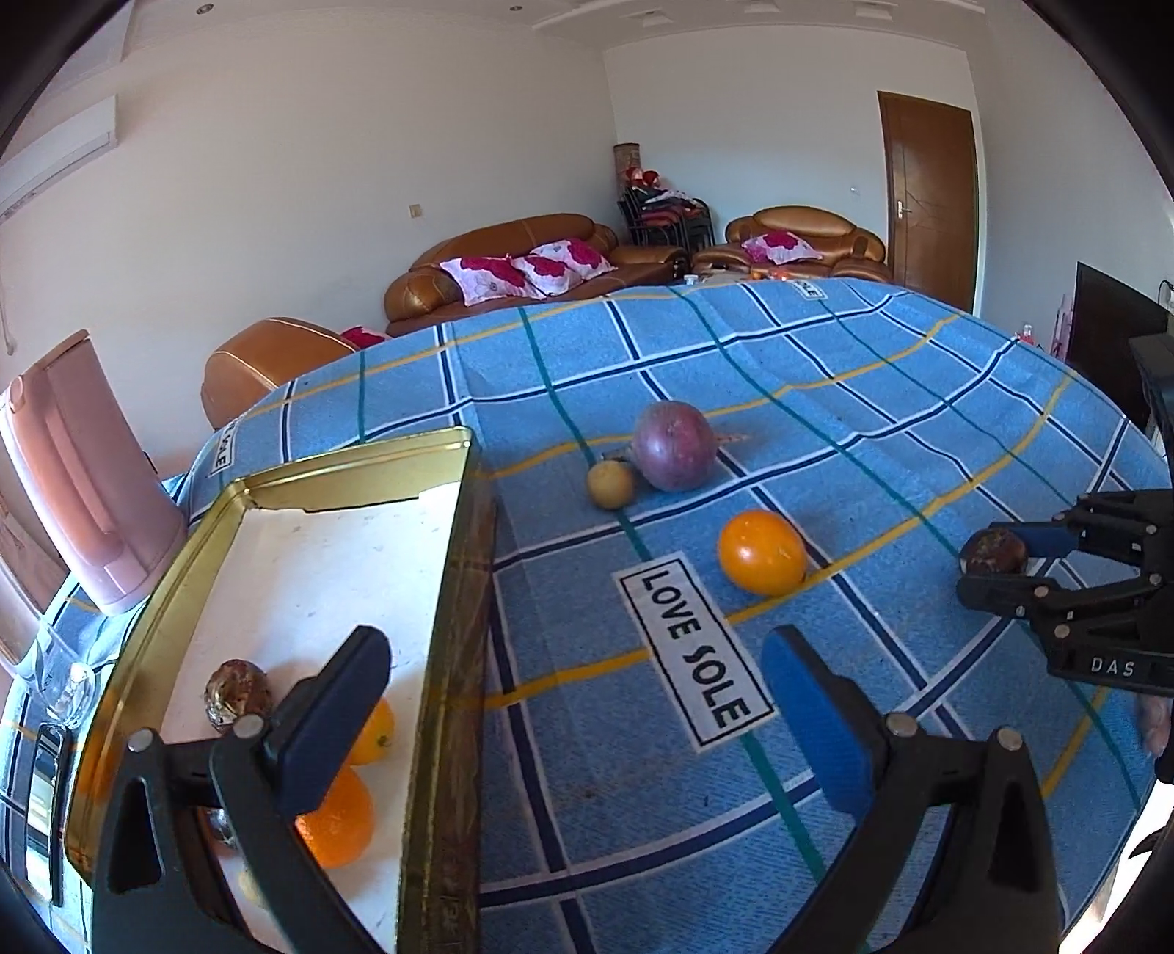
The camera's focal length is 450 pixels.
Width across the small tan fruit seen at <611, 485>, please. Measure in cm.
2.7 centimetres
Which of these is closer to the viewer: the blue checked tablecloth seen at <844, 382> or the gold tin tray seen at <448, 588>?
the gold tin tray
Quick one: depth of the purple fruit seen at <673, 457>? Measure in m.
0.227 metres
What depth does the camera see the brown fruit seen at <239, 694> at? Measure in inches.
5.7 inches
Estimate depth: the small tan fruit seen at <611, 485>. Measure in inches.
9.4 inches
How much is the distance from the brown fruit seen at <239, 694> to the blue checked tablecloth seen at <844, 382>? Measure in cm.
45.9 centimetres
